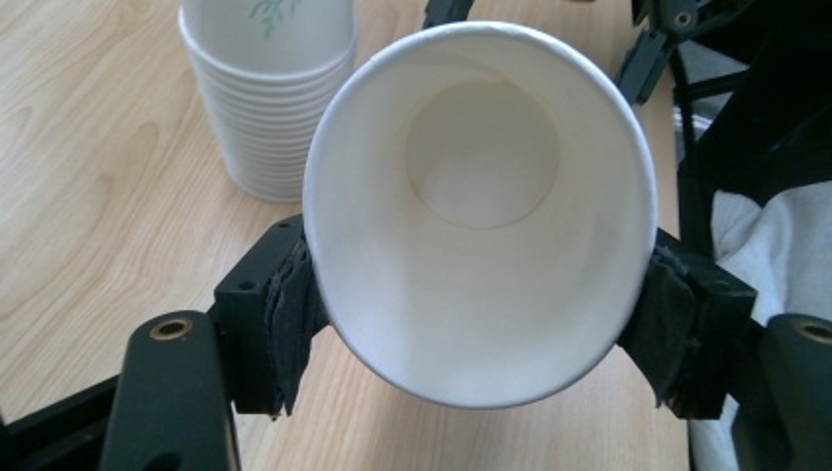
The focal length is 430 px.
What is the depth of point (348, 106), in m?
0.080
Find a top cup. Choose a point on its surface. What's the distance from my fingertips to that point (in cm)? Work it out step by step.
Where the fingertips would meet: at (452, 263), depth ≈ 11.4 cm
Top cup: at (269, 36), depth ≈ 15.6 cm
Ahead = object depth − fingertip depth = 15.6 − 11.4 = 4.2 cm
Right of the fingertips ≈ -6.3 cm
Down from the fingertips ≈ -8.1 cm
Distance = √(ahead² + right² + down²) = √(4.2² + (-6.3)² + (-8.1)²) = 11.1 cm
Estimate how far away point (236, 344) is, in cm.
7.1
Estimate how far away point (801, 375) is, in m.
0.057
